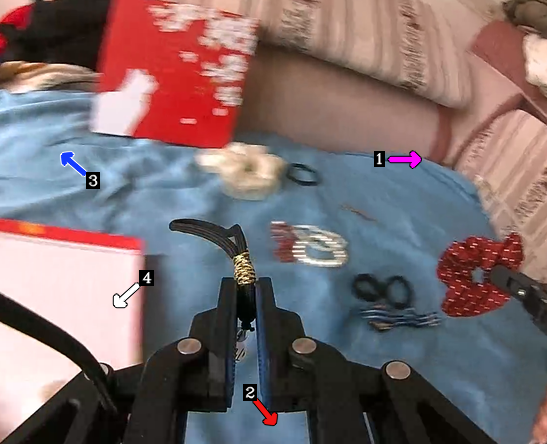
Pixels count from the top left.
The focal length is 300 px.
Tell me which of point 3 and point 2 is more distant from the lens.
point 3
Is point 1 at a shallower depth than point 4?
no
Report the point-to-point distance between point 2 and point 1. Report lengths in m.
approx. 0.679 m
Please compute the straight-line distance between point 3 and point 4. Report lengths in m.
approx. 0.266 m
